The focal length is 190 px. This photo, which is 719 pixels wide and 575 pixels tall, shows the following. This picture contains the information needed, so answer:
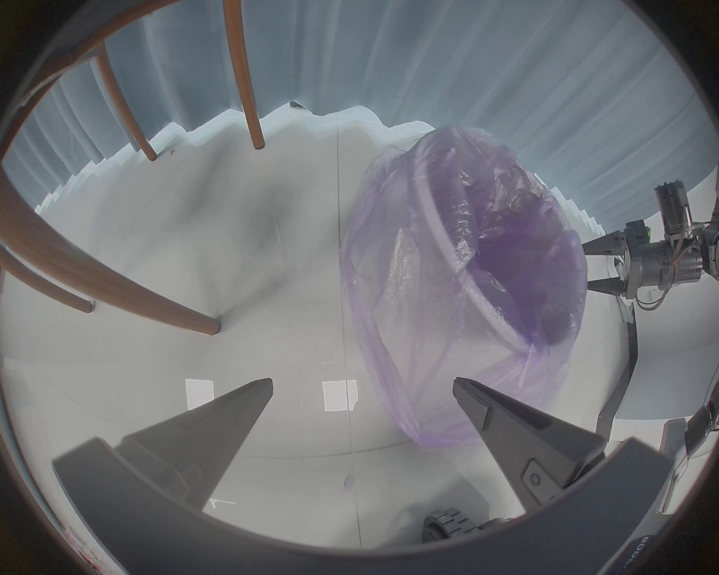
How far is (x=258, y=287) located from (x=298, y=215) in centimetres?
15.8

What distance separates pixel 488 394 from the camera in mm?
67

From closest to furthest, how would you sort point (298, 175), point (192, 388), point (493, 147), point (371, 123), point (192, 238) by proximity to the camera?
1. point (493, 147)
2. point (192, 388)
3. point (192, 238)
4. point (298, 175)
5. point (371, 123)

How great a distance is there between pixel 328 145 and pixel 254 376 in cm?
53.0

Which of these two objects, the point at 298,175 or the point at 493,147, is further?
the point at 298,175

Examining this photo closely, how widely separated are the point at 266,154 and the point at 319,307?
38.6 cm

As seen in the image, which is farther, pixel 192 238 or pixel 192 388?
pixel 192 238

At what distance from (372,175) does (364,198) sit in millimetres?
78

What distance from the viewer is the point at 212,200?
1.061 ft

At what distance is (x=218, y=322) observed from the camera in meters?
0.273

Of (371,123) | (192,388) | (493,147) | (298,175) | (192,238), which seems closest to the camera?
(493,147)

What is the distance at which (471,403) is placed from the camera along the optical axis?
0.073m

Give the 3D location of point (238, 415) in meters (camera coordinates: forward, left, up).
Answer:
(0.061, 0.048, -0.050)

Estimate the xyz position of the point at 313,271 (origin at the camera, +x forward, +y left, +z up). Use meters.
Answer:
(0.334, 0.081, 0.030)

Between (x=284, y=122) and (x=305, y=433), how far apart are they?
724 mm

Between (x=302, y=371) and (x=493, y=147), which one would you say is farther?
(x=302, y=371)

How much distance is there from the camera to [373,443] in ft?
0.911

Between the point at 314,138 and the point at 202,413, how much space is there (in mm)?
567

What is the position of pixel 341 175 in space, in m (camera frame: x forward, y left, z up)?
(0.398, 0.040, 0.255)

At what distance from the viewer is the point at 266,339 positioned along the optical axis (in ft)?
0.957

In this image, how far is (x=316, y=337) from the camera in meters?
0.309

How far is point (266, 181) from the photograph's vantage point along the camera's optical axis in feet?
1.169

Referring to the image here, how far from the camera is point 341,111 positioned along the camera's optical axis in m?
0.464
